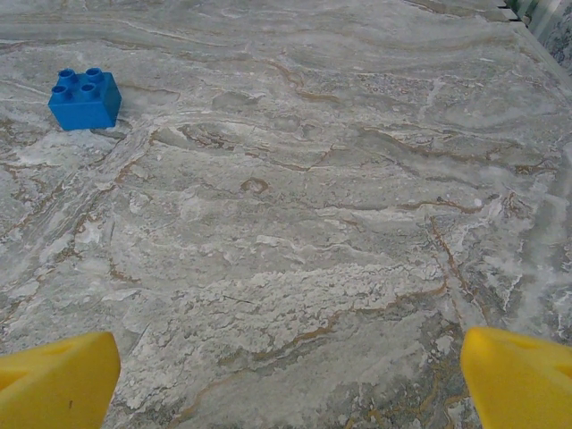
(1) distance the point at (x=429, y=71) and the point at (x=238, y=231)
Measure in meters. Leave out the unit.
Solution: 0.204
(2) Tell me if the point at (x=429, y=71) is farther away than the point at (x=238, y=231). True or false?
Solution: true
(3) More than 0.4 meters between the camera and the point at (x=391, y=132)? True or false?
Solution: false
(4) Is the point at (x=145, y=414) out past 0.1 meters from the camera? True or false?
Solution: true
